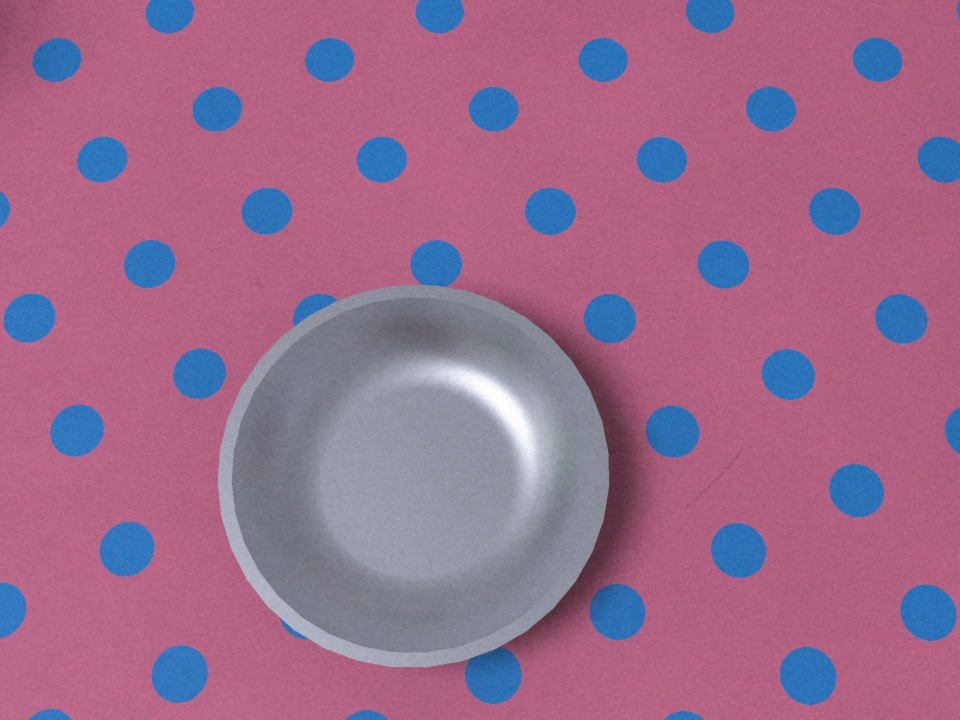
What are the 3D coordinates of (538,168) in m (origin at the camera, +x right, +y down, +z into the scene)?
(0.014, -0.047, 0.338)

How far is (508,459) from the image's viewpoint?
31.2 cm

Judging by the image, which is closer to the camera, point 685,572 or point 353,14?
point 685,572

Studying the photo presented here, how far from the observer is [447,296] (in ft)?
1.02

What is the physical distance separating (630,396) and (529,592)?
0.177 ft

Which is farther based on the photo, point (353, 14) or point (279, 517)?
point (353, 14)

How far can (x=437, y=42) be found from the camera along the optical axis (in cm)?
34.9

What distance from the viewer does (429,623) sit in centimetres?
29.7

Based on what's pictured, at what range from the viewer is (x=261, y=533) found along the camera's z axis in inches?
11.81

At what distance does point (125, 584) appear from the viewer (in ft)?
1.01

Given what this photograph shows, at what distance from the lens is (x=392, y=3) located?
1.155ft

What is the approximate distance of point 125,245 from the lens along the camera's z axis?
0.33 metres

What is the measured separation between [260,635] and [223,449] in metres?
0.04

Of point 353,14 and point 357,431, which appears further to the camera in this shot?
point 353,14

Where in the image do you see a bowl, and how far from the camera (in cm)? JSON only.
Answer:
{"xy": [413, 476], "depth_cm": 31.1}

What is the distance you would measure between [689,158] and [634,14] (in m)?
0.04

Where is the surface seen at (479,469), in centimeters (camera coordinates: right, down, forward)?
(0.0, 2.5, 31.2)

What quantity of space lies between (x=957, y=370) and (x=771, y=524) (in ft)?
0.19
